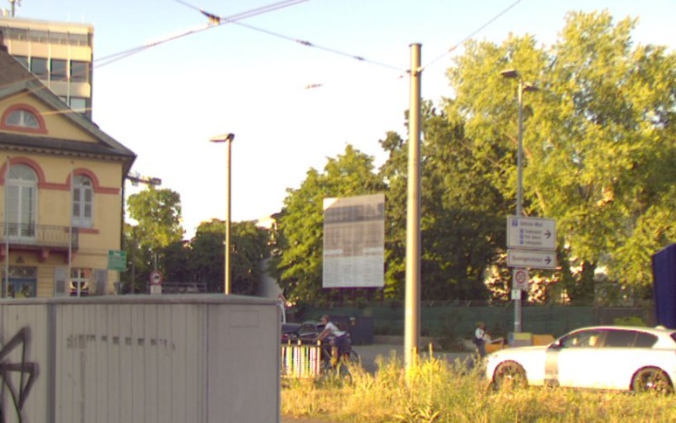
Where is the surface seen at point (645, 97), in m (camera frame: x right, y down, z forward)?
(18.41, -6.55, 57.16)

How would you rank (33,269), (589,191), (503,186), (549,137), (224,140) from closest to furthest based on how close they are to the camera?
1. (224,140)
2. (33,269)
3. (549,137)
4. (589,191)
5. (503,186)

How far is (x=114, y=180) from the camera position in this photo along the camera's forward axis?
1569 inches

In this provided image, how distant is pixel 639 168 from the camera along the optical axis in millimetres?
59440

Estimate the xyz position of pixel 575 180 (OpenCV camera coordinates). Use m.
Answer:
(14.23, -1.72, 56.15)

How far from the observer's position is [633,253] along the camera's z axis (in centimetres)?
5738

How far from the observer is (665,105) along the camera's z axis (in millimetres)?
58626

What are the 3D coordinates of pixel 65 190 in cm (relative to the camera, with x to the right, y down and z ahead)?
(-1230, -96, 3835)

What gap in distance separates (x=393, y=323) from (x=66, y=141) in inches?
983

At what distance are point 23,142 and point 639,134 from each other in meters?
39.2

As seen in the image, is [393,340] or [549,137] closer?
[393,340]

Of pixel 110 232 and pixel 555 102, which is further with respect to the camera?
pixel 555 102

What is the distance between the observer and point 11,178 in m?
39.8

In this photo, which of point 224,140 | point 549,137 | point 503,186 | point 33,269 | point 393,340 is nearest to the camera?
point 224,140

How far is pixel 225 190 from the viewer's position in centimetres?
1579

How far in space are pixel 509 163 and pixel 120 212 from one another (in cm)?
3617

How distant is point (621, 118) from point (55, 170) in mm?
39992

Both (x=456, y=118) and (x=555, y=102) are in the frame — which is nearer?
(x=555, y=102)

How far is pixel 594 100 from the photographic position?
62.4 metres

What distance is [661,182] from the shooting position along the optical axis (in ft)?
206

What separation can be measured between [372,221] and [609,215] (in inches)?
599

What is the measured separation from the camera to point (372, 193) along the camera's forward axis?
66699 mm

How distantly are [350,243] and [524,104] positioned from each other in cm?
1384
